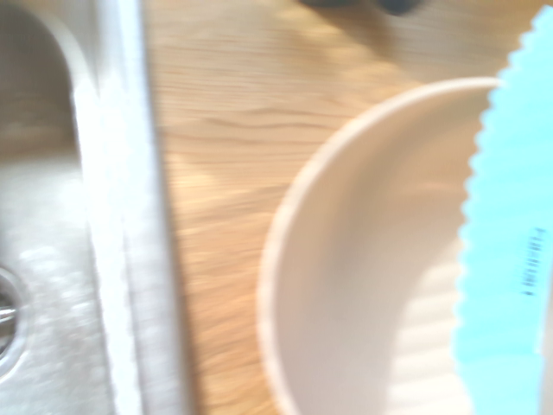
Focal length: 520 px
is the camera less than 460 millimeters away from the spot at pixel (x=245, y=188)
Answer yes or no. yes
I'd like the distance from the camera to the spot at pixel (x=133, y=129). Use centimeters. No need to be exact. 31 centimeters
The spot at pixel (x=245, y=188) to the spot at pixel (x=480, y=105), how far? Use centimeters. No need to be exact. 14 centimeters
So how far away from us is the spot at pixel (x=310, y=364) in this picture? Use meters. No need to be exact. 0.27 meters
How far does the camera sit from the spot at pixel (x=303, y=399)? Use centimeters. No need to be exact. 25 centimeters
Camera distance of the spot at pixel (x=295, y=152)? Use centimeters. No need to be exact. 33 centimeters
